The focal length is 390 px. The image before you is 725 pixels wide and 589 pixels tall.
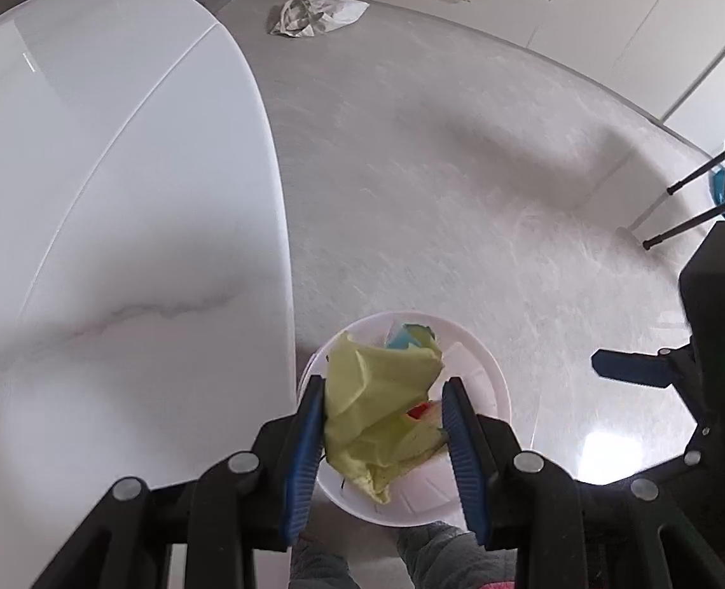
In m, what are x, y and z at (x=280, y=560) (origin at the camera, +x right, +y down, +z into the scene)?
(-0.047, 0.146, 0.177)

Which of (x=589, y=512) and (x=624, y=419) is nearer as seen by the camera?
(x=589, y=512)

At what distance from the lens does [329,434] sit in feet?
0.348

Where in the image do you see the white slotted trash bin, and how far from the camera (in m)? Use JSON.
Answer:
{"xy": [486, 380], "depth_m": 0.466}

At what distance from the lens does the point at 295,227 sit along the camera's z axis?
1.060m

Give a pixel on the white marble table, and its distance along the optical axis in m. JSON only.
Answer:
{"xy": [72, 201], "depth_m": 0.233}

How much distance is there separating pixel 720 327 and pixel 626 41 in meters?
1.824

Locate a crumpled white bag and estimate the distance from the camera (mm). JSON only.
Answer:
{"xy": [314, 13], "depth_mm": 1302}

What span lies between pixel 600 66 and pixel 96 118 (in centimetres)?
188.5

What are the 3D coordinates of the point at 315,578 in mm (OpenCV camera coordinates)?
(-93, 516, 576)

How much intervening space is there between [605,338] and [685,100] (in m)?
1.320

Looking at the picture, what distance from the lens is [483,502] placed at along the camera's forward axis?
0.226 feet

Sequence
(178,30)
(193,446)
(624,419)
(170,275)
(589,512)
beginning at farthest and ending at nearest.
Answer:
(624,419)
(178,30)
(170,275)
(193,446)
(589,512)

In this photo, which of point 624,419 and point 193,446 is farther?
point 624,419

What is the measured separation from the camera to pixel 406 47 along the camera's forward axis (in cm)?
135.9

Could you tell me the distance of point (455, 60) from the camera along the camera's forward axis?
1358mm

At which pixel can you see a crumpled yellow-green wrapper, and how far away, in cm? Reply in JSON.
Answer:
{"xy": [378, 399], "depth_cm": 10.7}

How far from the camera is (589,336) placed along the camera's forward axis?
3.394 ft

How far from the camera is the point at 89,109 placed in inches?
10.28

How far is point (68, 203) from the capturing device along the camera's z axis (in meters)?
0.232

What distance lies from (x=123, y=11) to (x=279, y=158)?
32.23 inches
